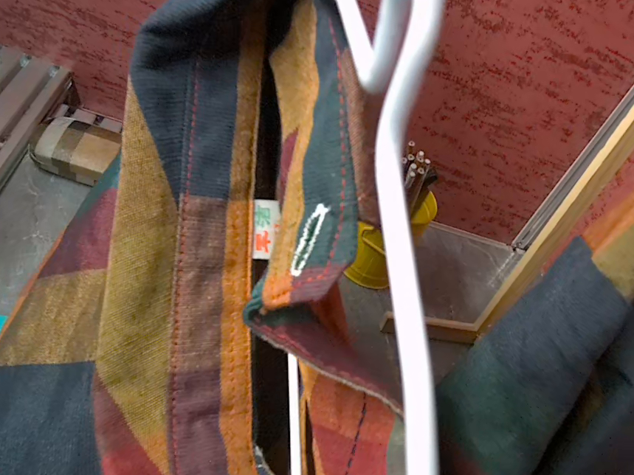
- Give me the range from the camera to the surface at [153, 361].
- That's 15.5 centimeters.
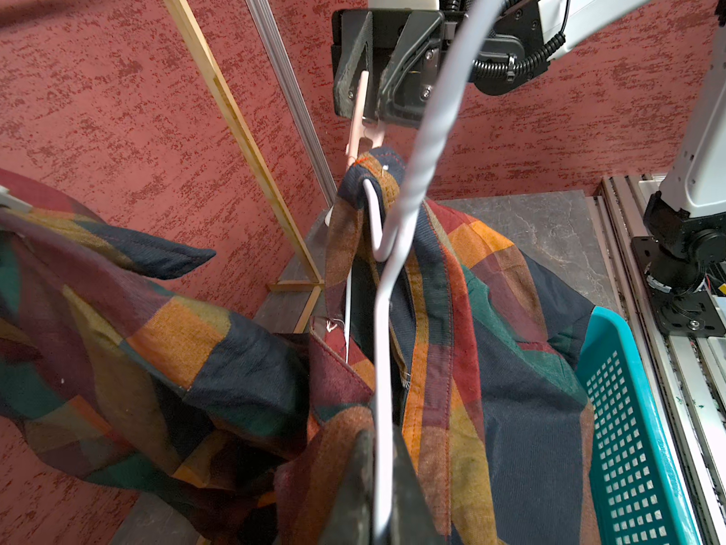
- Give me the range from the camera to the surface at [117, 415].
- That's 19.6 centimeters.
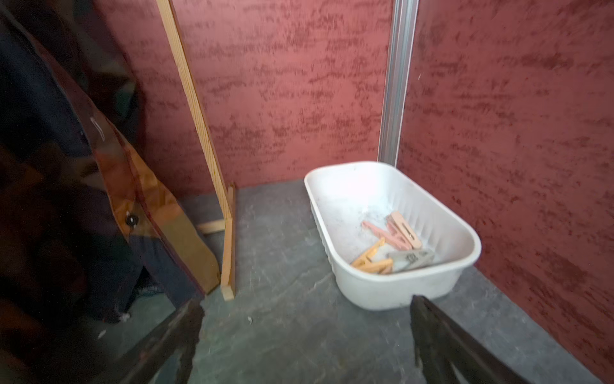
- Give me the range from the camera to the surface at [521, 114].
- That's 24.8 centimeters.
